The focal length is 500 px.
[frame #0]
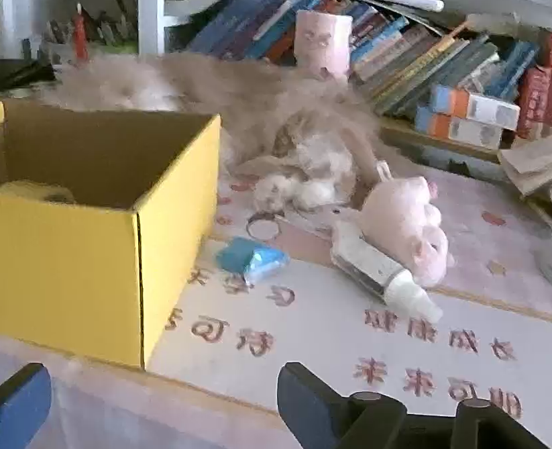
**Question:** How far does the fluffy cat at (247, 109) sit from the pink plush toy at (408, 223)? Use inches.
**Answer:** 11.0

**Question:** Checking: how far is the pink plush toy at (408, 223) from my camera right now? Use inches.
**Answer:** 17.6

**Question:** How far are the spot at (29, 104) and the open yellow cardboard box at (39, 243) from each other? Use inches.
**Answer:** 10.1

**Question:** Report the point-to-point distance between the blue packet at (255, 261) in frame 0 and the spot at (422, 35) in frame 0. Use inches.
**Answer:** 22.6

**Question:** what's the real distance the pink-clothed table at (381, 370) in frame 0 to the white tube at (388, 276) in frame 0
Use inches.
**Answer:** 3.5

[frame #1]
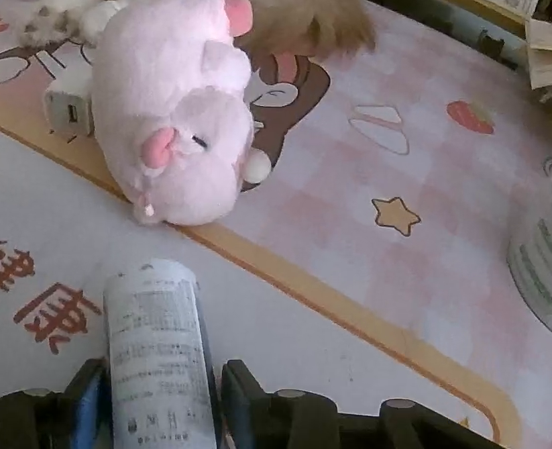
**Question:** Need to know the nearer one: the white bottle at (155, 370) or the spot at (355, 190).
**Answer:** white bottle at (155, 370)

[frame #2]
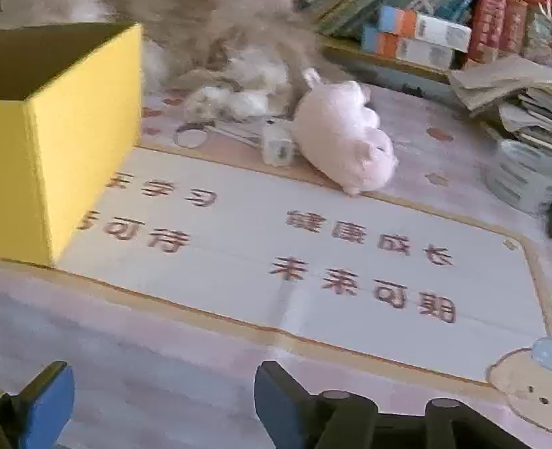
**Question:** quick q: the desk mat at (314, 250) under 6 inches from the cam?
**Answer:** no

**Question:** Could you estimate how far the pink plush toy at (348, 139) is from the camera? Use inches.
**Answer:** 16.9

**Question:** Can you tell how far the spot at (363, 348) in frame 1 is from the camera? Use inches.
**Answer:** 7.6

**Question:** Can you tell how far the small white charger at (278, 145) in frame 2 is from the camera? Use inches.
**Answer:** 18.4

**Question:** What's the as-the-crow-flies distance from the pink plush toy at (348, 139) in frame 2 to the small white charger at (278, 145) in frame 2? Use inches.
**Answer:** 2.8

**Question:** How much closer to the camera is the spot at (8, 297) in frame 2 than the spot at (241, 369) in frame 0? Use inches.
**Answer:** 2.1

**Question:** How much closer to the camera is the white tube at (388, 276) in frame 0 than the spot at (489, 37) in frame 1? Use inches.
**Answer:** 4.7

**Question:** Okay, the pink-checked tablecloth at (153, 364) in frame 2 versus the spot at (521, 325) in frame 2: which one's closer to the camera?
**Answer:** pink-checked tablecloth at (153, 364) in frame 2

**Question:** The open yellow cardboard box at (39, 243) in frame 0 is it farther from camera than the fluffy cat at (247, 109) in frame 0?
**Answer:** no

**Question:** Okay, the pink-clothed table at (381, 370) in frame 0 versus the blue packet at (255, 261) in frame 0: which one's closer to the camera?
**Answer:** pink-clothed table

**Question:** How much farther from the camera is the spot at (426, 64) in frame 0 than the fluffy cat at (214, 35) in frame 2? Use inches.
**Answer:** 8.3

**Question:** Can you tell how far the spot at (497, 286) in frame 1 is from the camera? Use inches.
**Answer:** 9.0

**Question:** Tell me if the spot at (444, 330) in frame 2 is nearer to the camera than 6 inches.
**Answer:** no

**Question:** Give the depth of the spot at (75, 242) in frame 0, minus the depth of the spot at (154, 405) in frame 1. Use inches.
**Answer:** 6.4

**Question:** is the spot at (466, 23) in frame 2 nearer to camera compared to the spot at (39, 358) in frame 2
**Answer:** no

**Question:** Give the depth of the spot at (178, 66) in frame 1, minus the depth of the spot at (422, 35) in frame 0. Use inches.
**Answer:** -23.4

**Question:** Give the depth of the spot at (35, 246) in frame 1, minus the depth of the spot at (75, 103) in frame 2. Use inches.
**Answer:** -4.5

